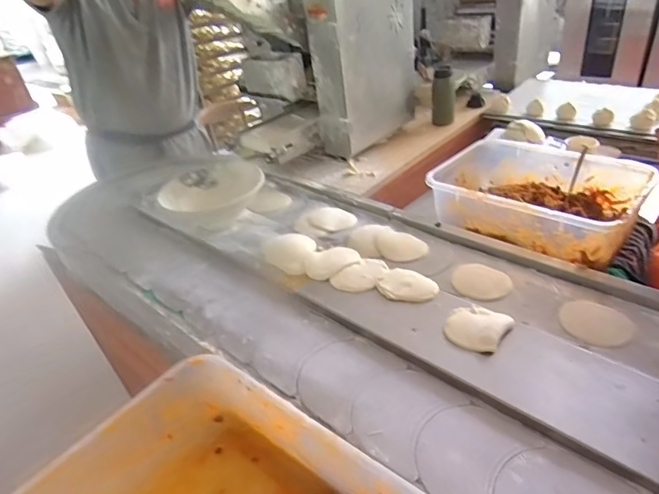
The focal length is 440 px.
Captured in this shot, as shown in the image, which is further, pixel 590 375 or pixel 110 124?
pixel 110 124

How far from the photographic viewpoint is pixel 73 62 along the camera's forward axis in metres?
1.280

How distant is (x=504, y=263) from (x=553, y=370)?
10.06 inches

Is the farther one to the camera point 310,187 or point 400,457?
point 310,187

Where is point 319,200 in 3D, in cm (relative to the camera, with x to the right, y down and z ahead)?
(-2.1, -11.2, 106.6)

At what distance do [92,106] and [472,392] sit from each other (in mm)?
1293

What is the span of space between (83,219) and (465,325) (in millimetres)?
958

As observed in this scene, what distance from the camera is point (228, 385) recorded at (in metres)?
0.541

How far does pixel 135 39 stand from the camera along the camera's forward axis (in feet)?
4.039

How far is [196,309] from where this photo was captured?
0.790 meters

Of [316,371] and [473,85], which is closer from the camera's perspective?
[316,371]

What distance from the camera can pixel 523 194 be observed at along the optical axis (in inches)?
35.46

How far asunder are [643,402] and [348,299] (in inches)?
16.93

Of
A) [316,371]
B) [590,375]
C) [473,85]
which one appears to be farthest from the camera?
[473,85]

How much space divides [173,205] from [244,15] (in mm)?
438

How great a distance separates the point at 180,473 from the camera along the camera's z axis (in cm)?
56.2

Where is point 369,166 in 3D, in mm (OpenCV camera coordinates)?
(106, -210, 1146)

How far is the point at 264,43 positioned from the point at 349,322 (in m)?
0.809

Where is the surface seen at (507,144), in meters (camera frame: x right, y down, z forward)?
(0.414, -0.238, 0.985)

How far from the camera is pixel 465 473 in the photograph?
48.5 cm

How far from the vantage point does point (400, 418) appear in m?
0.551

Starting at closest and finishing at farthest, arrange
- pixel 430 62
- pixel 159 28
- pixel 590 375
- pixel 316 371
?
pixel 590 375
pixel 316 371
pixel 159 28
pixel 430 62

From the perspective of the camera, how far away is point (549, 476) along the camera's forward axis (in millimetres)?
468
